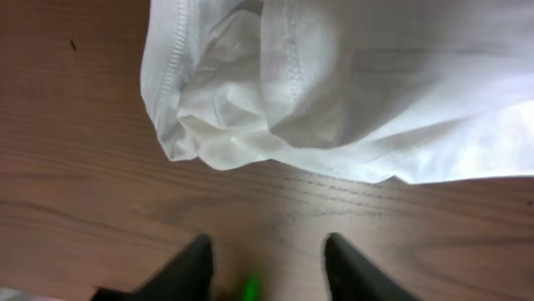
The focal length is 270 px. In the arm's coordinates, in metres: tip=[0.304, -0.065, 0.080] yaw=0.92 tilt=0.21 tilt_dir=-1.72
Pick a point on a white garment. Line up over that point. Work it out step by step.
White garment: at (364, 90)
Going straight down, the gripper lands at: (289, 150)
Gap right in the image ≈ 0.028 m
Gap up in the image ≈ 0.045 m
Image right, in the arm's axes = (cos(yaw), sin(yaw)) = (cos(0.92), sin(0.92)) = (0.606, 0.796)
Image up, in the arm's axes = (-sin(yaw), cos(yaw)) = (-0.796, 0.606)
Move = gap right × image right + gap up × image up = 0.028 × (0.606, 0.796) + 0.045 × (-0.796, 0.606) = (-0.019, 0.050) m
Target = tip + move = (0.304, -0.065) + (-0.019, 0.050) = (0.285, -0.015) m
Length of the move = √((-0.019)² + 0.050²) = 0.053 m
Lined up already (within 0.02 m)? 0.053 ≥ 0.02, so no
